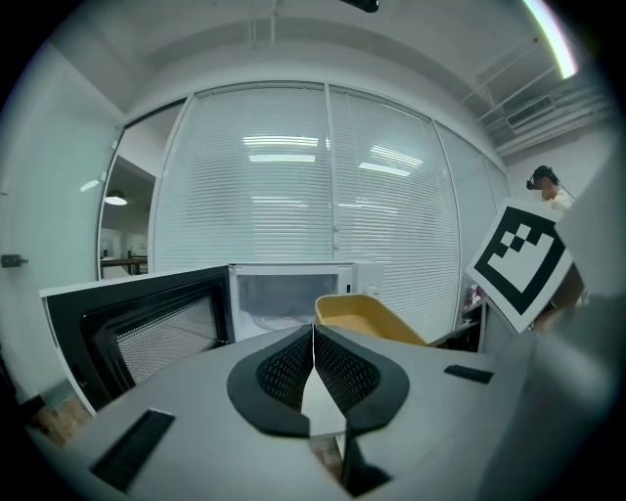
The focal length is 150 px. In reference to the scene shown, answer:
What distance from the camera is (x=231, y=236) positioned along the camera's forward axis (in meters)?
0.723

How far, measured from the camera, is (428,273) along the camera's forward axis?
2.775 feet

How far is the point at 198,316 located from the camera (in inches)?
9.38

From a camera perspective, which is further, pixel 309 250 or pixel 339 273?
pixel 309 250

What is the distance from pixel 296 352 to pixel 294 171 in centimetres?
86.1

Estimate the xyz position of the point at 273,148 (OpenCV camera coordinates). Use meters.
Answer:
(-0.227, -0.617, 0.757)

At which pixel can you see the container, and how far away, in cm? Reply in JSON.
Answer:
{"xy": [367, 318], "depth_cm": 21.1}

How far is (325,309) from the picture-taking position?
0.207 meters

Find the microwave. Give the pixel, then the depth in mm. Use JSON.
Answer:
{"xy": [294, 298], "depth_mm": 643}

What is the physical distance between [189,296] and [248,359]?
0.240 meters

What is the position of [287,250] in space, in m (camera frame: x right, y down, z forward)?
(-0.126, -0.009, 0.754)

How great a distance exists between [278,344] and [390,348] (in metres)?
0.064

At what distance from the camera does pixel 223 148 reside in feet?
2.371

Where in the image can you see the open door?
(128, 328)

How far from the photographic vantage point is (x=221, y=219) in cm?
71.8

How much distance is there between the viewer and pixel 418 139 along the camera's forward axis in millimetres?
886

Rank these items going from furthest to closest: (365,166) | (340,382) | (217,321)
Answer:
(365,166)
(217,321)
(340,382)

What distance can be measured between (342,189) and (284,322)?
72.4 centimetres

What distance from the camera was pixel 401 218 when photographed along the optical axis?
0.827 m

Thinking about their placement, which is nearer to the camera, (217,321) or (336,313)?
(336,313)
